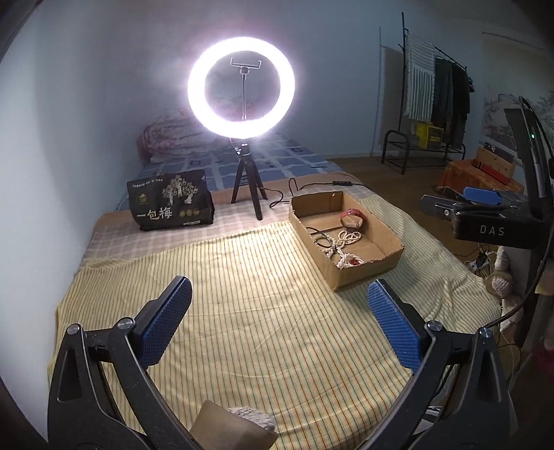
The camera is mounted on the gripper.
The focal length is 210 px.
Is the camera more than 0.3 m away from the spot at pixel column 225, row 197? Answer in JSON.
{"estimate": true}

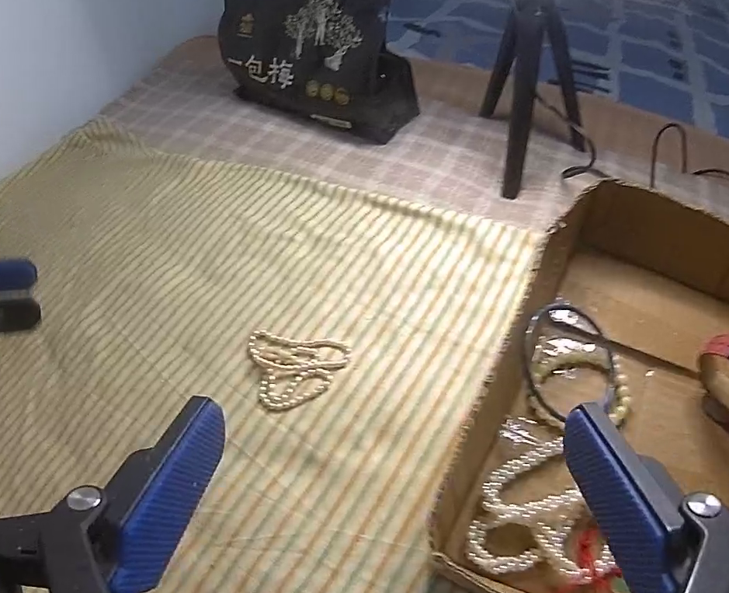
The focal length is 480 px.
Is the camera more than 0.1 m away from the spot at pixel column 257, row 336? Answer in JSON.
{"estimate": true}

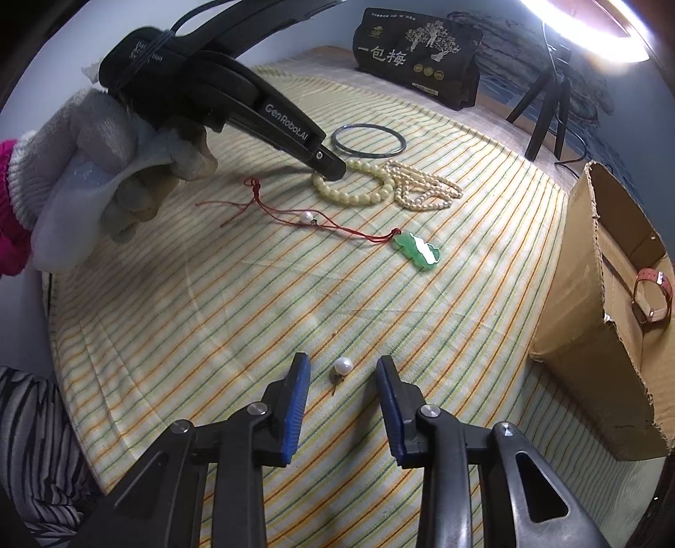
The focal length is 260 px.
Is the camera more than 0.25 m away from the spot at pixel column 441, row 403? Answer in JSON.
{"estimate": false}

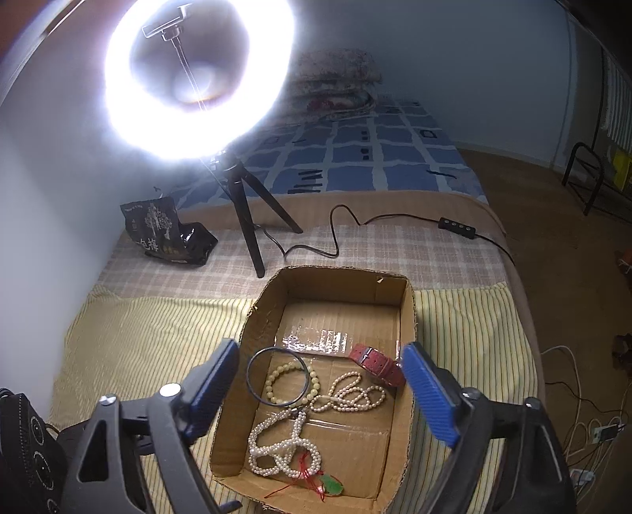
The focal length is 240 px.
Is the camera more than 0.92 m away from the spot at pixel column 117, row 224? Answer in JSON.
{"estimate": false}

